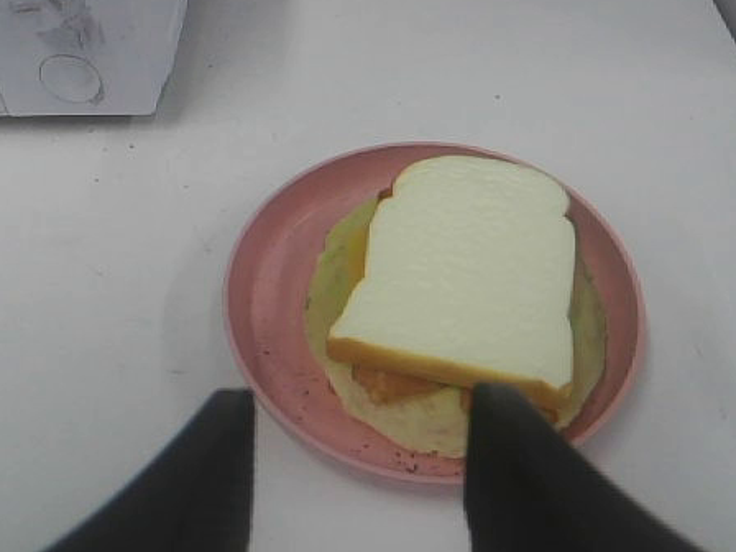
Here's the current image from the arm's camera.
<question>Estimate the distance between the camera and the spot at pixel (x=728, y=434). Round it.</question>
<answer>39 cm</answer>
<question>Can you tell me which is farther away, the spot at pixel (x=308, y=115) or the spot at pixel (x=378, y=5)?</question>
<answer>the spot at pixel (x=378, y=5)</answer>
<question>Straight-line distance, the spot at pixel (x=58, y=258) to the spot at pixel (x=262, y=171)? Round it.</question>
<answer>13 cm</answer>
<question>From the spot at pixel (x=697, y=50), how far is the spot at pixel (x=308, y=115)? Round it.</question>
<answer>29 cm</answer>
<question>I wonder if the spot at pixel (x=46, y=506) is further away from the camera than the spot at pixel (x=697, y=50).</question>
<answer>nope</answer>
<question>I want to know how far the spot at pixel (x=728, y=434) is from the spot at pixel (x=378, y=5). Round it.</question>
<answer>40 cm</answer>
